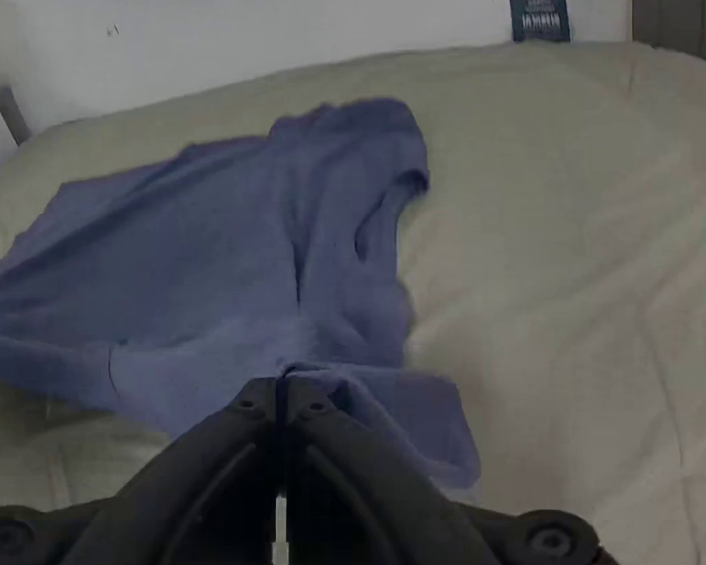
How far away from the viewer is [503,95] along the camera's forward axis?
0.554 m

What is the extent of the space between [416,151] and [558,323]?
258mm

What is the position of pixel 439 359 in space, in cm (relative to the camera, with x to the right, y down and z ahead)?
(6.0, 5.4, 26.6)

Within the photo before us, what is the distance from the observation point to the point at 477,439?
22.2 cm

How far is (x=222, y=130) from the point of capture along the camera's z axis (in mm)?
636

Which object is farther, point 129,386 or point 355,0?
point 355,0

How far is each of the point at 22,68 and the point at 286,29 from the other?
41.97 inches

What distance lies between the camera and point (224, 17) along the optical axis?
85.7 centimetres

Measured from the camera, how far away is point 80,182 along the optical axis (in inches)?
22.36

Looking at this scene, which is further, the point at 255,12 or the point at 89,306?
the point at 255,12

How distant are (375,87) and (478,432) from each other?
2.087 feet

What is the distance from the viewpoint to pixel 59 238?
41.6 cm

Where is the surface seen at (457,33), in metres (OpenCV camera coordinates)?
(0.307, -0.646, 0.881)

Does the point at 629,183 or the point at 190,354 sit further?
the point at 629,183

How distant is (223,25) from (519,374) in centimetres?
109.9

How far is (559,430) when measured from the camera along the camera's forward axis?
215 millimetres

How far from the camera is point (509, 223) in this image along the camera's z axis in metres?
0.347

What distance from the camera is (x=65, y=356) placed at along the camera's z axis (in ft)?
0.838

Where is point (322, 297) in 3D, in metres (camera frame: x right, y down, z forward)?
(-0.024, 0.012, 0.311)

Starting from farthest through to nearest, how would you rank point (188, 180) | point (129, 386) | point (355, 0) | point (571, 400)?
point (355, 0)
point (188, 180)
point (129, 386)
point (571, 400)

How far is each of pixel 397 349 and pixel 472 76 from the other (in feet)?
1.936

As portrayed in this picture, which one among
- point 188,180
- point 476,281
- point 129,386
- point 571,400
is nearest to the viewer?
point 571,400

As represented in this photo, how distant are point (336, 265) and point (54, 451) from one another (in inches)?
11.06
